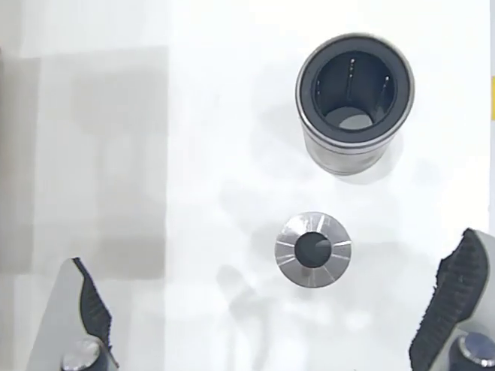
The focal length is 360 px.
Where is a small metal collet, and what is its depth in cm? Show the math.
Pixel: (315, 249)
Edges: (275, 250), (351, 250)
Span in pixels = 351 - 275 = 76 px
Actual span ~ 3.7 cm
Depth = focal length * actual span / span in pixels = 360 * 3.7 / 76 = 17.5 cm
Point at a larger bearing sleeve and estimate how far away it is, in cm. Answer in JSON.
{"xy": [353, 102], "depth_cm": 21.3}
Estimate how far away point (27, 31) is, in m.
0.26
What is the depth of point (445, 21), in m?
0.21
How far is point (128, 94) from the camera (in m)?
0.24
